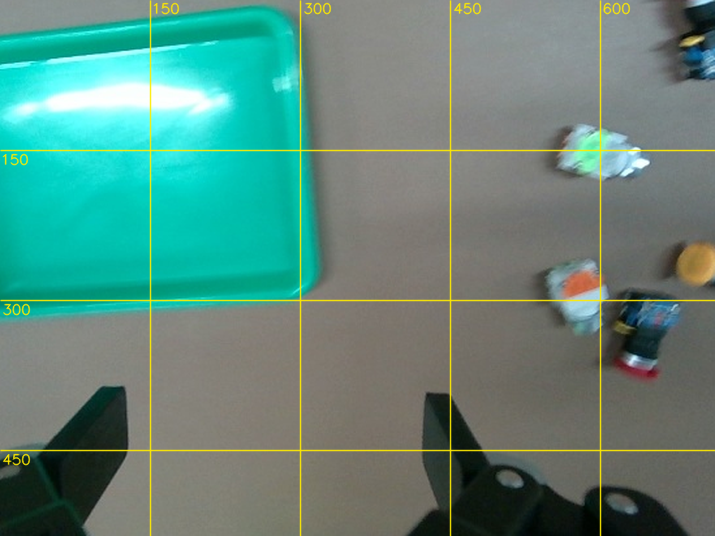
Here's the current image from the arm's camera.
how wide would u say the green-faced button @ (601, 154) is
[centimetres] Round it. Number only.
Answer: 4
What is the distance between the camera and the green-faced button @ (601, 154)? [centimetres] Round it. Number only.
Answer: 42
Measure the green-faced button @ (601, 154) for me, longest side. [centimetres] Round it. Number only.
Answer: 7
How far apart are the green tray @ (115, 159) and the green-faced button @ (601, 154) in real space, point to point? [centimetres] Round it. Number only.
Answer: 42
